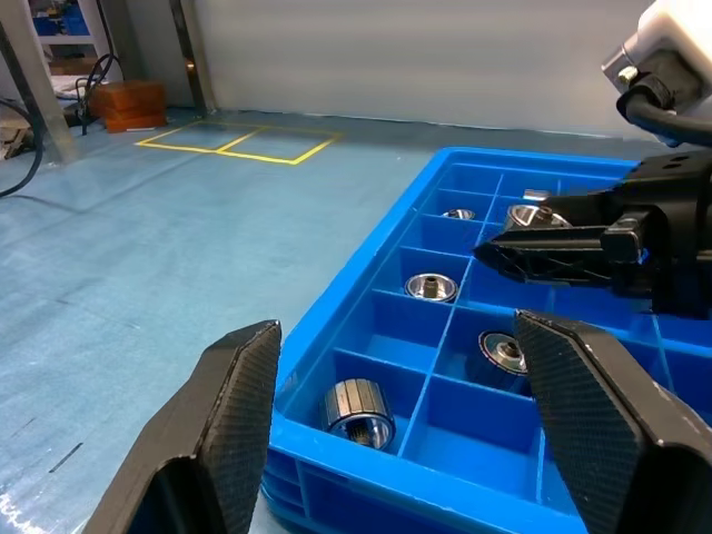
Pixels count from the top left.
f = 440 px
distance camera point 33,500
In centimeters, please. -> The distance from the camera to point 33,500 comes out to 19.4 centimeters.
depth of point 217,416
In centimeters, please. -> The z-distance from the camera to point 217,416 is 6.6 centimeters.
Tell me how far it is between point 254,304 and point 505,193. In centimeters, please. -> Taking depth into account, point 254,304 and point 505,193 are 24.0 centimeters apart.
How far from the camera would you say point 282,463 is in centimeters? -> The distance from the camera to point 282,463 comes out to 15.3 centimeters.
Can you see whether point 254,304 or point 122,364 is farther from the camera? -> Checking point 254,304 against point 122,364, the farther from the camera turns out to be point 254,304.
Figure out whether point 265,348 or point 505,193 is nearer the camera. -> The nearer to the camera, of point 505,193 and point 265,348, is point 265,348.
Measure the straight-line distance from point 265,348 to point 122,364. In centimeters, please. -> Point 265,348 and point 122,364 sit about 21.9 centimeters from each other.
